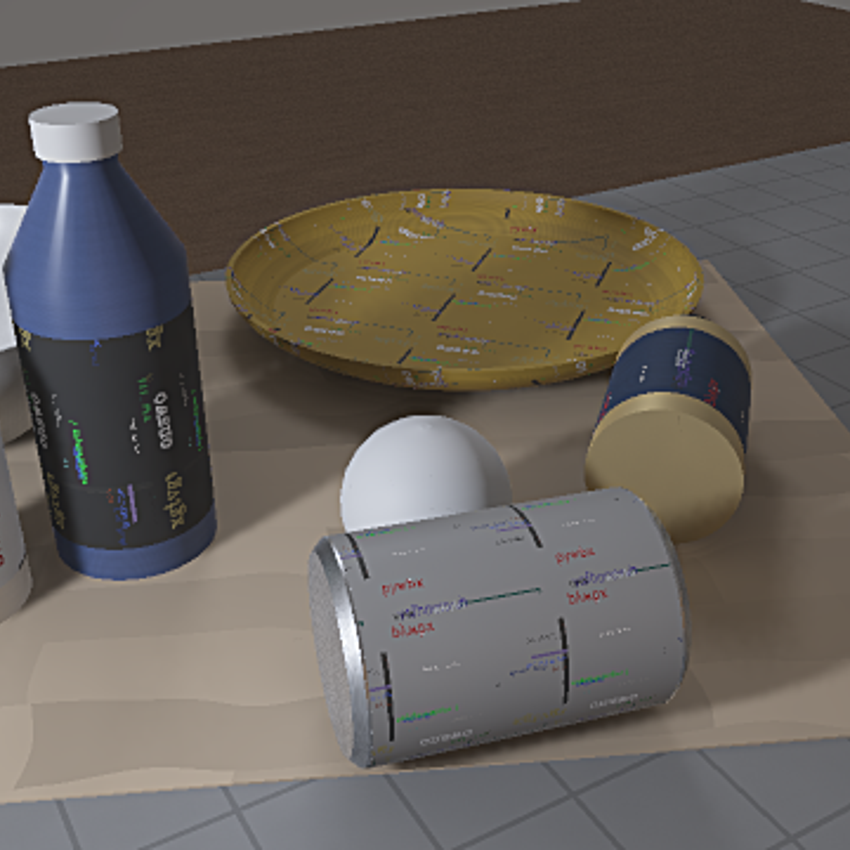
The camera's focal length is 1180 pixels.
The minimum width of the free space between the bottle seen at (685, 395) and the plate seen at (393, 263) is 0.2 inches.
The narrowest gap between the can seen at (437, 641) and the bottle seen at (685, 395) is 2.1 inches.
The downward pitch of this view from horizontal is 30 degrees.
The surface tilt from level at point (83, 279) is 60 degrees.
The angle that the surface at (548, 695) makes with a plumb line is 2 degrees.
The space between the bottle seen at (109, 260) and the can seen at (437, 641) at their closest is 3.4 inches.
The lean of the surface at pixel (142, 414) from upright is 0 degrees.
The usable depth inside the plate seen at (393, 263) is 0.9 inches.
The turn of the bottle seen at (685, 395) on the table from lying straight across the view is 74 degrees.
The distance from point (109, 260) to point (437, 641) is 7.0 inches.
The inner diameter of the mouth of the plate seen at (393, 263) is 10.5 inches.
